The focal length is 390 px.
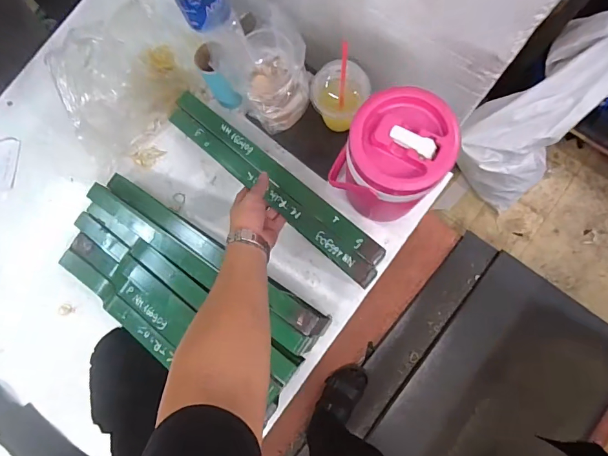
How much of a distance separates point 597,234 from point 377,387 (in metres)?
0.98

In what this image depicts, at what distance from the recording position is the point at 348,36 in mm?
780

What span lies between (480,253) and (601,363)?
0.48m

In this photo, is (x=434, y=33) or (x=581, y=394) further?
(x=581, y=394)

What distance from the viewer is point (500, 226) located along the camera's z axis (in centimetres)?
143.2

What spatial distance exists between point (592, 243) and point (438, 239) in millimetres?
605

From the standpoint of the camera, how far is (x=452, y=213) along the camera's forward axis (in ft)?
4.75

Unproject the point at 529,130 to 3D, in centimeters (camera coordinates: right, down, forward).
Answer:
(65.3, -28.4, 112.0)

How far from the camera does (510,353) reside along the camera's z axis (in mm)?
1205

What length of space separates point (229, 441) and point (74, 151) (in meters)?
0.68

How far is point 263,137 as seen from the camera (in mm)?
753

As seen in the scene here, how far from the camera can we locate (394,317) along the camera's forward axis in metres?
1.29

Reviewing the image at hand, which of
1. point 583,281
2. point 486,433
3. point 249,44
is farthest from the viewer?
point 583,281

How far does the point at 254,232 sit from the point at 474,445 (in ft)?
3.52

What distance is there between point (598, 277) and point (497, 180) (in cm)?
50.3

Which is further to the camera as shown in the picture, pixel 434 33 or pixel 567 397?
pixel 567 397

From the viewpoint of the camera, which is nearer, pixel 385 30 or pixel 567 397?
pixel 385 30

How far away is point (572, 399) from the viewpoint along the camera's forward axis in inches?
46.81

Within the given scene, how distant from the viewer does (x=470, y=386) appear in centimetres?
118.5

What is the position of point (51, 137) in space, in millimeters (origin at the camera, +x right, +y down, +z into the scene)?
(-485, -174, 742)

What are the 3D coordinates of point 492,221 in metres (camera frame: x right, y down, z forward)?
(0.697, -0.025, 1.434)

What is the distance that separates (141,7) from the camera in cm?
65.7

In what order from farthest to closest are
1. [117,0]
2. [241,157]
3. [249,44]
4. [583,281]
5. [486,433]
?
[583,281] → [486,433] → [117,0] → [241,157] → [249,44]
